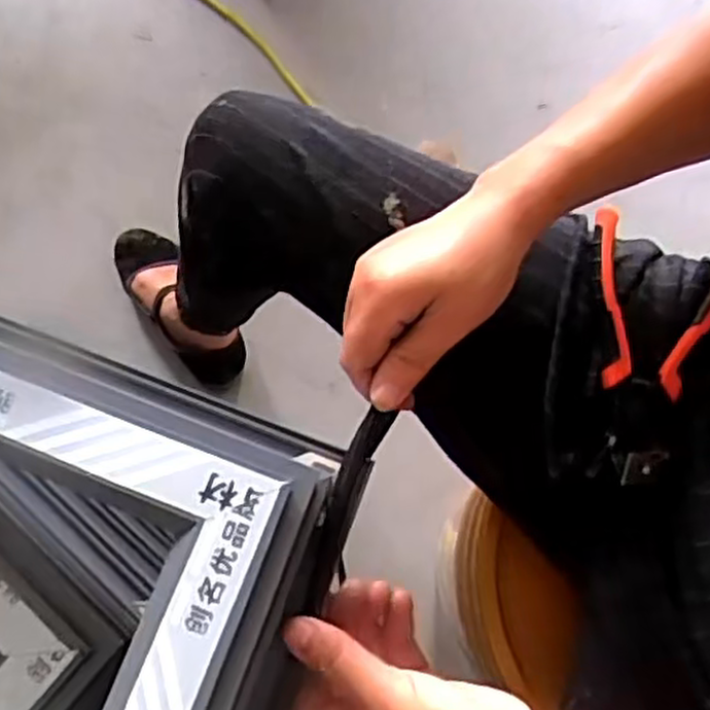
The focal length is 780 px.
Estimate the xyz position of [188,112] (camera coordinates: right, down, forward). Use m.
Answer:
(-0.261, -0.381, 1.176)

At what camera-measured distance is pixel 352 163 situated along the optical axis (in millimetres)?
496

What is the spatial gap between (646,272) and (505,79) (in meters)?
0.690

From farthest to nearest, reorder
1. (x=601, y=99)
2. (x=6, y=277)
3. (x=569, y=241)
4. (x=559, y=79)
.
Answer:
(x=559, y=79), (x=6, y=277), (x=569, y=241), (x=601, y=99)

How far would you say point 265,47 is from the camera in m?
1.140

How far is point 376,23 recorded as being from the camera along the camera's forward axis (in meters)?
1.097

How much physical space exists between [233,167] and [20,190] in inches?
23.32

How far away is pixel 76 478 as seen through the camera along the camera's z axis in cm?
33.8

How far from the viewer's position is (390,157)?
498mm

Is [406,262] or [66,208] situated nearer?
[406,262]

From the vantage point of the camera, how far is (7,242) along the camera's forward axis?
0.968 metres

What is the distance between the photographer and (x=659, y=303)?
0.502 meters

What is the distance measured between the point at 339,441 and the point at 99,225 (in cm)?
43.7

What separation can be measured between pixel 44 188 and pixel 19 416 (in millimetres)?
725

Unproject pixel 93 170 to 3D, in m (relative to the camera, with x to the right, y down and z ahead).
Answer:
(-0.347, -0.245, 0.988)

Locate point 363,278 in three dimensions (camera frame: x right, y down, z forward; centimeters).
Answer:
(0.4, -4.0, 39.6)

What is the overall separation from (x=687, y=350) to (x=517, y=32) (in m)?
0.796

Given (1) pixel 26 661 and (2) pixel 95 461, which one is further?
(1) pixel 26 661

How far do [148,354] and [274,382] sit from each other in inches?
6.87

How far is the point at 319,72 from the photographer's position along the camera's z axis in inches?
42.02

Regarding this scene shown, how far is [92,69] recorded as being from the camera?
43.79 inches

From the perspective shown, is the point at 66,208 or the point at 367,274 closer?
the point at 367,274

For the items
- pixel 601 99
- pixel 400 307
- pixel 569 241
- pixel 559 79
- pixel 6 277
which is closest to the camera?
pixel 400 307
